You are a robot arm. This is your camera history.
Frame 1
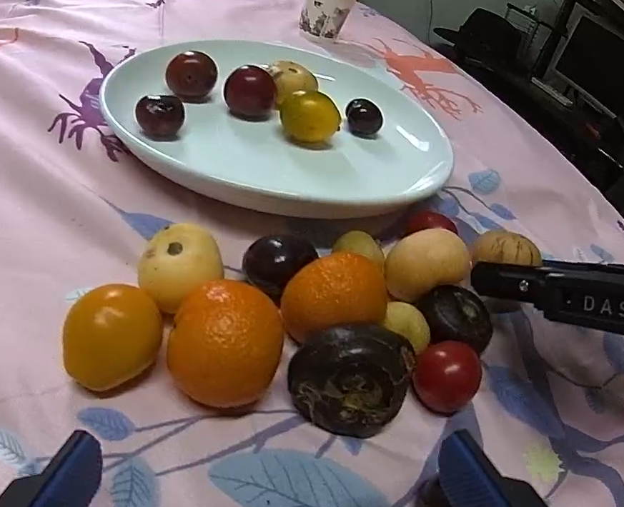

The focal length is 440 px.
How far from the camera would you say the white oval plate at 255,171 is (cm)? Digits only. 27.2
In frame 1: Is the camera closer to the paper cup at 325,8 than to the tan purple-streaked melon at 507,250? no
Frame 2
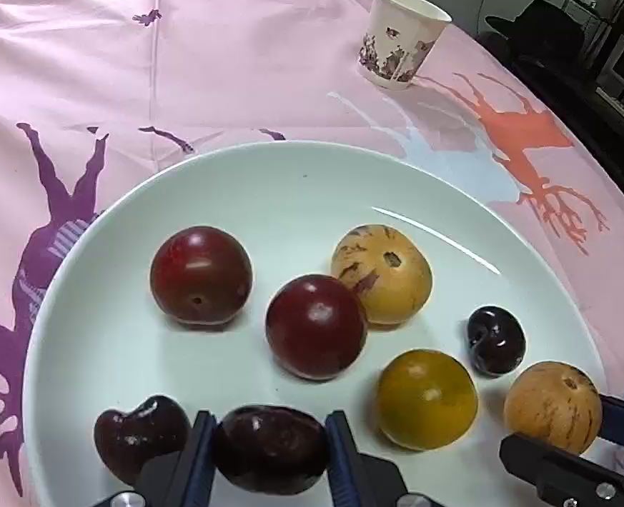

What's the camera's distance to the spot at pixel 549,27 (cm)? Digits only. 94.3
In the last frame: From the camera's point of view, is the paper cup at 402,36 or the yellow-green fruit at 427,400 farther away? paper cup
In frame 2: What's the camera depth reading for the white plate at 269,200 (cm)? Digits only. 22.0
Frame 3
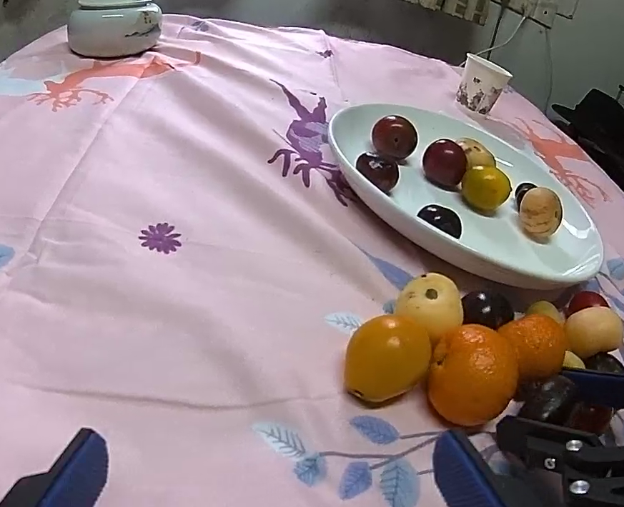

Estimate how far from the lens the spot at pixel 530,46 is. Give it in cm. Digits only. 121.9
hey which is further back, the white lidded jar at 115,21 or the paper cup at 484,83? paper cup
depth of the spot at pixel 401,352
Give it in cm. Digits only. 18.3
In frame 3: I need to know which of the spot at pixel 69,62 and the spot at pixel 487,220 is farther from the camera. spot at pixel 69,62
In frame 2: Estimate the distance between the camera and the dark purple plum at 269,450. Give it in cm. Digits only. 9.6
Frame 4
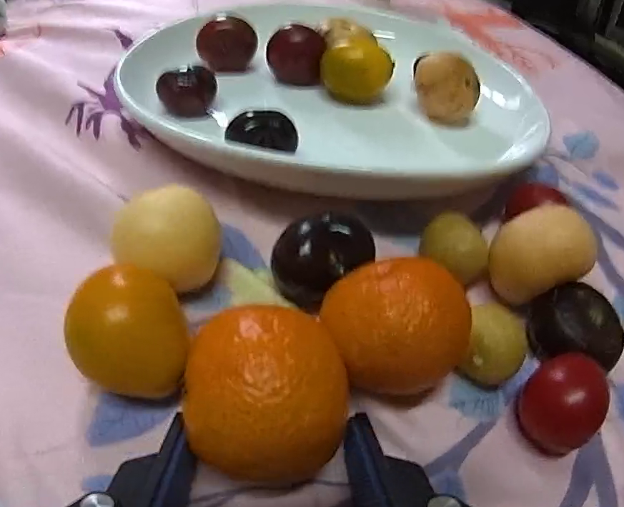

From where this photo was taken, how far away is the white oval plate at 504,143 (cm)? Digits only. 23.4
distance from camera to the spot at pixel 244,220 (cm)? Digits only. 18.0
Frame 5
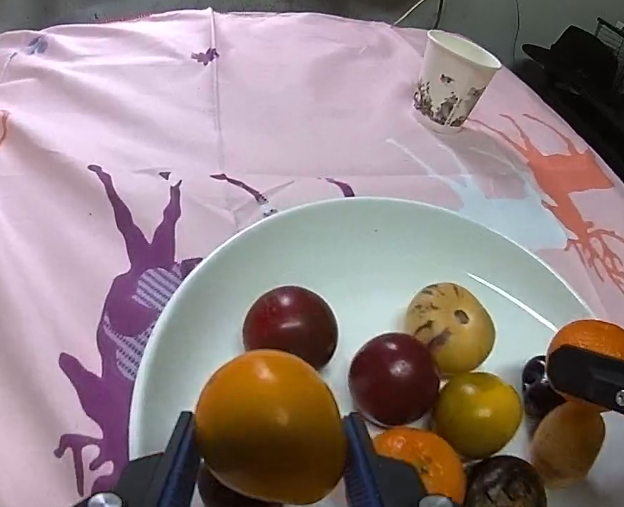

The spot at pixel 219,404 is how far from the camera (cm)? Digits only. 9.7
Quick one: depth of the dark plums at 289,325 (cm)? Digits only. 17.2
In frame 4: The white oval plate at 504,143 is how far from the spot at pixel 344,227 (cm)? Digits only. 14.5
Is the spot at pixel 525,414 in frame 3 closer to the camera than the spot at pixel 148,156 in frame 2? yes
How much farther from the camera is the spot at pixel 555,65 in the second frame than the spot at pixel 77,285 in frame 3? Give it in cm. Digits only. 73.5
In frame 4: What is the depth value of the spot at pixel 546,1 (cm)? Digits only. 98.9
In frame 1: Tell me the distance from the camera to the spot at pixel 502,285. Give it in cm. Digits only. 20.8
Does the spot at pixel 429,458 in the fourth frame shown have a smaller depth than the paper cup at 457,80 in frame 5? yes
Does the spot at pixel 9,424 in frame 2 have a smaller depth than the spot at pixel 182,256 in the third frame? yes
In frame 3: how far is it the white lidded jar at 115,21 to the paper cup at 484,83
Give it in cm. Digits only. 50.0
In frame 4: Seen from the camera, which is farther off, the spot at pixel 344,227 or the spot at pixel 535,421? spot at pixel 344,227
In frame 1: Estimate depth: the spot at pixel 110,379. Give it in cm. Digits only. 14.0
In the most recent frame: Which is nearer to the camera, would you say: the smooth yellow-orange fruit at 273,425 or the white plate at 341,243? smooth yellow-orange fruit
